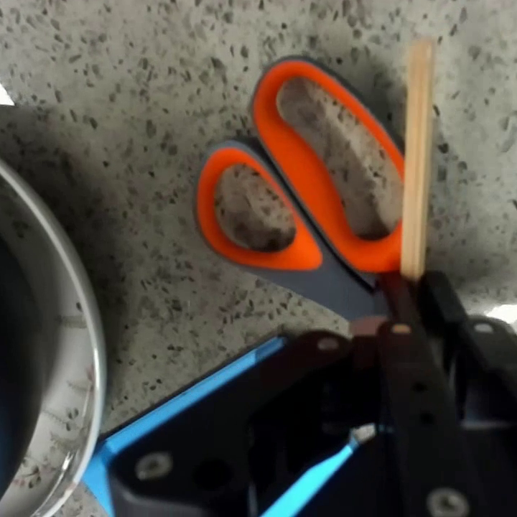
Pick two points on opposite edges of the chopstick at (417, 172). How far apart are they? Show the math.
True size ≈ 6.9 cm
Endpoints: (414, 279), (421, 39)
Size in pixels = √((421 - 414)² + (279 - 39)²) = 240 px
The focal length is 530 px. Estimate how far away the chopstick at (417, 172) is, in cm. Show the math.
Depth = focal length · true size / size in pixels = 530 · 6.9 / 240 = 15.2 cm
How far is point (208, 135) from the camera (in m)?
0.184
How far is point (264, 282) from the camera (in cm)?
19.4
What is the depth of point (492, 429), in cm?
9.8
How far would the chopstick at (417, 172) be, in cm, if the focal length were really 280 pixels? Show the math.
Depth = focal length · true size / size in pixels = 280 · 6.9 / 240 = 8.1 cm
